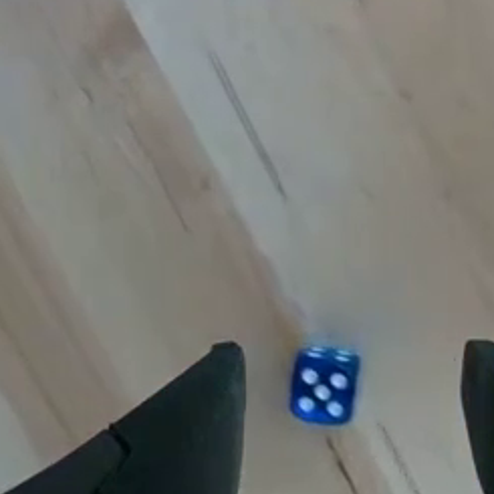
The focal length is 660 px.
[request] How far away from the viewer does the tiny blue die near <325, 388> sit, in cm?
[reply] Depth: 13.6cm.
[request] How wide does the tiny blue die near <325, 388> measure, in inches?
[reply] Looks like 0.5in.
